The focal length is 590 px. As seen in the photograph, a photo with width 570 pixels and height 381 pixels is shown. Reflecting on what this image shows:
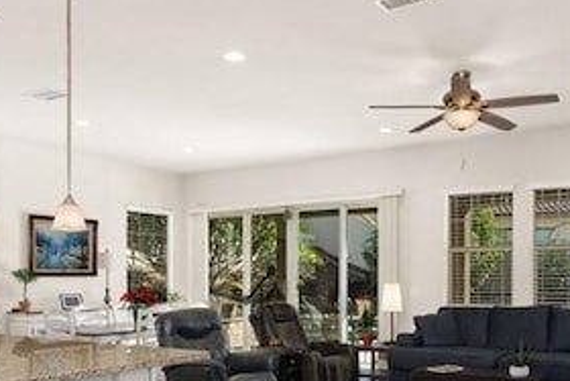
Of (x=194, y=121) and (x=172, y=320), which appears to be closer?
(x=172, y=320)

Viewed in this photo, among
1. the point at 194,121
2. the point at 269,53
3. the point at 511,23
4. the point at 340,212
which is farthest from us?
the point at 340,212

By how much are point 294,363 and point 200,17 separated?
339cm

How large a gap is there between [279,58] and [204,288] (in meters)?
5.75

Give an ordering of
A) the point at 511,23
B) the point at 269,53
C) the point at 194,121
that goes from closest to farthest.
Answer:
1. the point at 511,23
2. the point at 269,53
3. the point at 194,121

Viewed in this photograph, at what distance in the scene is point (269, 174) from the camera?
924 centimetres

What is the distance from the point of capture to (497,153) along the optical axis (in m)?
7.15

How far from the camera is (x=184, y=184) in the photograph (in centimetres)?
1020

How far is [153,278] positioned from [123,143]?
2.47 metres

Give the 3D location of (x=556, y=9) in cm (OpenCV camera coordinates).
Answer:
(174, -114, 372)

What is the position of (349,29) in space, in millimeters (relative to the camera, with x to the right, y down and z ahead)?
(468, -1085, 4207)

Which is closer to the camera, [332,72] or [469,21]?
[469,21]

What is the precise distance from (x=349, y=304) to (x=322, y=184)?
5.84 feet

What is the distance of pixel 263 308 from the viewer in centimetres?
661

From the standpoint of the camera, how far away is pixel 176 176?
33.2ft

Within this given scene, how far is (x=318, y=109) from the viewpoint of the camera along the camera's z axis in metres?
6.13

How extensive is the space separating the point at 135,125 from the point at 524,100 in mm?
4342

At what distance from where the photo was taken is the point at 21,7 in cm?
413

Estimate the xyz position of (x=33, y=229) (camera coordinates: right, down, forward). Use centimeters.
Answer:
(-308, 54, 787)

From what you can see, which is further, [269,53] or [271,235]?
[271,235]

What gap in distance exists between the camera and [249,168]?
30.9 feet

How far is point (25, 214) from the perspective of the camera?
25.7 ft

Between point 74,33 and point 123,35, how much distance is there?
331mm
